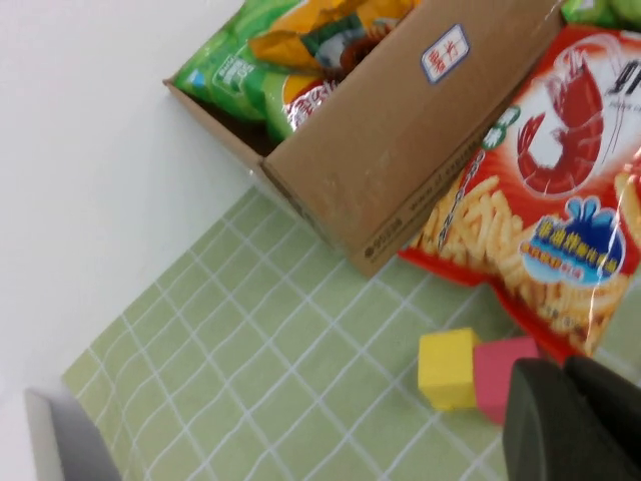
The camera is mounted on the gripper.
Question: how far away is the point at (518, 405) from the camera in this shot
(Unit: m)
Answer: 0.106 m

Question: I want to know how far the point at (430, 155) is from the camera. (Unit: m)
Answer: 0.454 m

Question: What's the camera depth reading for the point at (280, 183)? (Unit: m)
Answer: 0.401 m

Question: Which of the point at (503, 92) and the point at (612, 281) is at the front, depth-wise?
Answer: the point at (612, 281)

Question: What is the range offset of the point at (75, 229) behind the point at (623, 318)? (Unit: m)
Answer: 0.212 m

